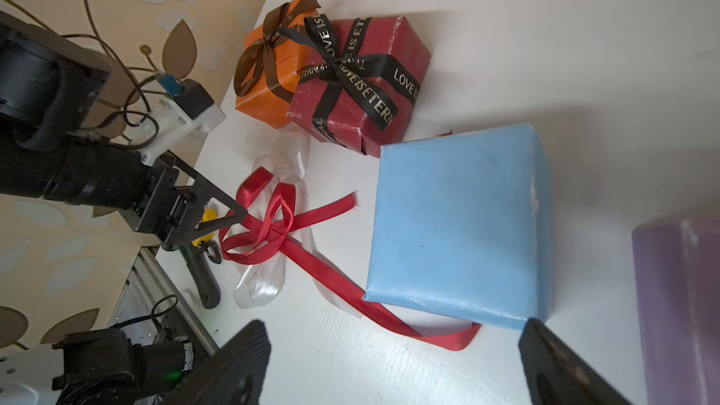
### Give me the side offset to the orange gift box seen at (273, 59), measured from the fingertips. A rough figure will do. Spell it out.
Left: seven inches

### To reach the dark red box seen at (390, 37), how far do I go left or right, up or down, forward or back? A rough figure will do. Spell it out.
Left: zero inches / up: three inches / forward: eleven inches

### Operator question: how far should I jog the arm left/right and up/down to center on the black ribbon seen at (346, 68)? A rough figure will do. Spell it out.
Left: two inches / up: two inches

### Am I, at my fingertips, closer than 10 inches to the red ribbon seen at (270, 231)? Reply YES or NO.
NO

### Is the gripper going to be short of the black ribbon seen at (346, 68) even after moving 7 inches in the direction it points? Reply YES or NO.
YES

